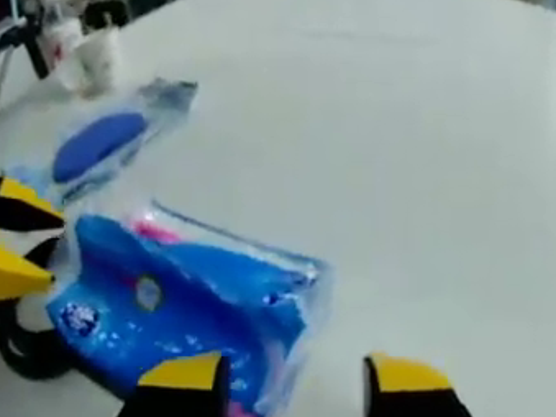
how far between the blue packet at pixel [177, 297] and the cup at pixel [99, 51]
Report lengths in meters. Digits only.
0.395
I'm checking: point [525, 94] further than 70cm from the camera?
no
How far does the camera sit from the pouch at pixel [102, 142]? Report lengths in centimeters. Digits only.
30.8
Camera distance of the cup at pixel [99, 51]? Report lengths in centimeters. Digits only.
39.0
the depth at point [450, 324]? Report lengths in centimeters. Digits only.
15.5
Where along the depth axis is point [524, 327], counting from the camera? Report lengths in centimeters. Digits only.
14.2
